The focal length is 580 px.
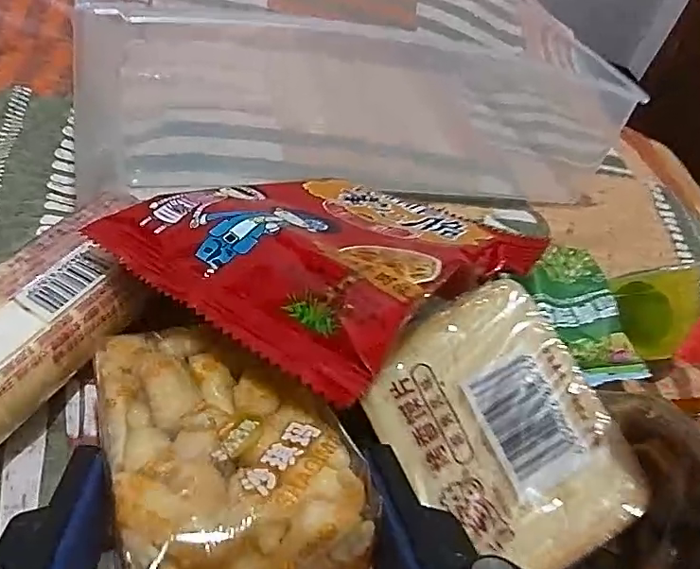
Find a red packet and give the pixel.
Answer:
(312, 281)

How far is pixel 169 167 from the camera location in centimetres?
20.4

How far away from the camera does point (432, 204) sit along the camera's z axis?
0.847 ft

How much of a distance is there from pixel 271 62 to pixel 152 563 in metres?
0.16

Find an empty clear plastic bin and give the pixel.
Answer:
(331,82)

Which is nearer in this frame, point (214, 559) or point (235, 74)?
point (214, 559)

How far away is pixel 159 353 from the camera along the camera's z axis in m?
0.13

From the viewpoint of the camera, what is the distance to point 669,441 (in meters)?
0.15

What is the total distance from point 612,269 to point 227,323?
22.4cm

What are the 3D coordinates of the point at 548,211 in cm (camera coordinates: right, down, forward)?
(10.2, -3.7, 28.3)

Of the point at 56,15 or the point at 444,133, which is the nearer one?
the point at 444,133

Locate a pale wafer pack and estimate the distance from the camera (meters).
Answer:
[520, 422], 0.136 meters

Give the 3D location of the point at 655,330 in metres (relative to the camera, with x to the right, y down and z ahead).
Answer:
(0.137, 0.018, 0.232)

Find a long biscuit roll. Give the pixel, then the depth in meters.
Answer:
(9, 347), 0.130 meters

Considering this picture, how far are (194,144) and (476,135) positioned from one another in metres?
0.12

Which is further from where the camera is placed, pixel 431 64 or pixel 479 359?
pixel 431 64

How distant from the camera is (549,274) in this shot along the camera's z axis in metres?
0.23

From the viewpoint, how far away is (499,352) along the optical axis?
0.15 m

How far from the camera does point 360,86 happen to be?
0.677 ft

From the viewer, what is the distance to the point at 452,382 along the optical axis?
0.14m
